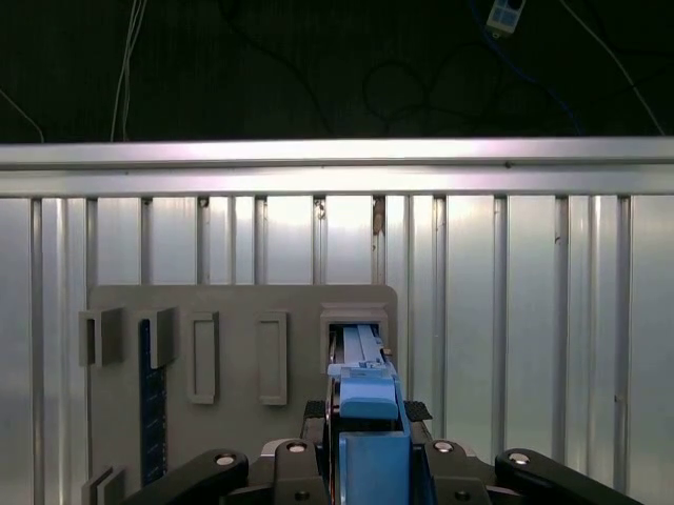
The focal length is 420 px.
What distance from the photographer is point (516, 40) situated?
1078 mm

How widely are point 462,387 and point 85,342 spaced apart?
0.244m

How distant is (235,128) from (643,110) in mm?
1073

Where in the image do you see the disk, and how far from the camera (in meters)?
[369, 422], 0.133 meters

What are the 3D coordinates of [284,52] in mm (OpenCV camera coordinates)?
(-135, -555, 1114)

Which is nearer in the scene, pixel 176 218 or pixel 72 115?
pixel 176 218

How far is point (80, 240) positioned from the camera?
0.950 feet

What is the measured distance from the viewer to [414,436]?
0.132 metres

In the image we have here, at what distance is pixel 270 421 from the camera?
0.274 metres

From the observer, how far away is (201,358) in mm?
270

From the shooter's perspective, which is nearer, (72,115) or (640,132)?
(640,132)

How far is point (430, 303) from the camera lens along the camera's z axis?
0.914 feet

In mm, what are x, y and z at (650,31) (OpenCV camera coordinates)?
(811, -587, 1064)

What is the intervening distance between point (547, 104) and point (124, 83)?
3.747 ft

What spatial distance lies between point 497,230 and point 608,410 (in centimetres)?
14.0

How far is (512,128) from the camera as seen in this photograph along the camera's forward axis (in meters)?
1.085

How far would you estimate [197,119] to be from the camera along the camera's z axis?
3.718 ft

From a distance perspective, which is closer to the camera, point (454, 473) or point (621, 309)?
point (454, 473)
